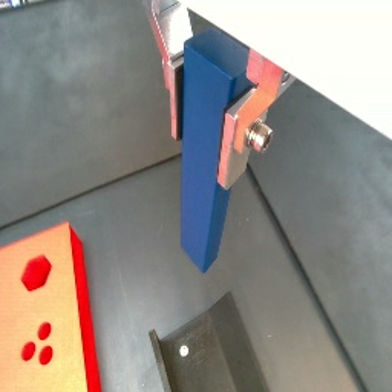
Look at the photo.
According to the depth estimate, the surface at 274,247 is 374 mm from the camera.
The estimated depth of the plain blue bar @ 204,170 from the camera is 153 mm.
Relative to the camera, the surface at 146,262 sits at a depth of 358 mm.
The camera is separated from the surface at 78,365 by 258 mm.
